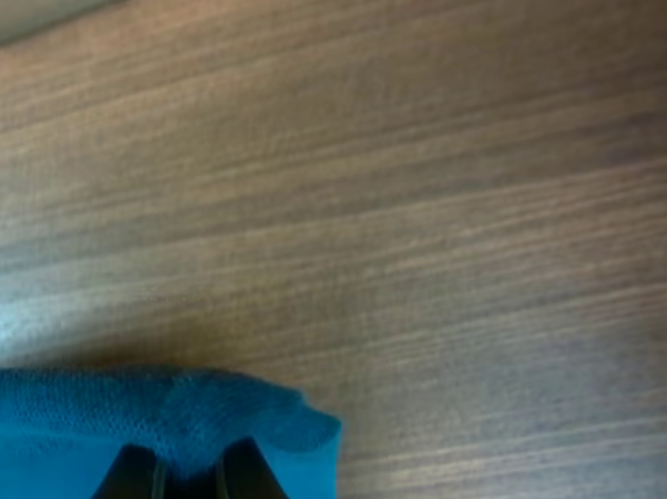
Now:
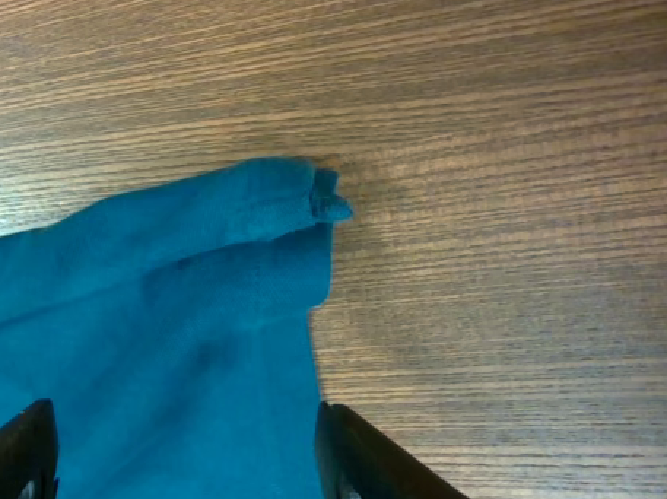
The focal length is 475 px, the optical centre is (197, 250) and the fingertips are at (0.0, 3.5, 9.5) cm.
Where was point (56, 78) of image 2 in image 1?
[52, 209]
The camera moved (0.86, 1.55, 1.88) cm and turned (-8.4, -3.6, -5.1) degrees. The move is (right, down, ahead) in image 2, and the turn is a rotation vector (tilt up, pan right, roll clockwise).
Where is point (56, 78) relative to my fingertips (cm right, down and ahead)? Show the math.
Match in image 1: (52, 209)
Lens distortion: small
With the camera's turn undone = (52, 209) rotated by (8.4, 3.6, 5.1) degrees = (88, 127)
Parallax in y = 127 − 78 = 49 px
Pixels from centre = 127 − 250 = -123 px
Depth = (focal length × move down − pixels from centre × move ahead) ÷ parallax = (475 × 1.55 − (-123) × 1.88) ÷ 49 = (736.25 − (-231.24)) ÷ 49 = 967.49 ÷ 49 = 19.7 cm
Right of the camera = (x − centre x) × depth ÷ focal length = (56 − 197) × 19.7 ÷ 475 = -5.8 cm
Down from the camera = (y − centre y) × depth ÷ focal length = (78 − 250) × 19.7 ÷ 475 = -7.1 cm
From the fingertips = (right, down, depth) − fingertips = (-5.8, -7.1, 19.7) − (0.0, 3.5, 9.5) = (-5.8, -10.6, 10.2) cm
Between the fingers? no
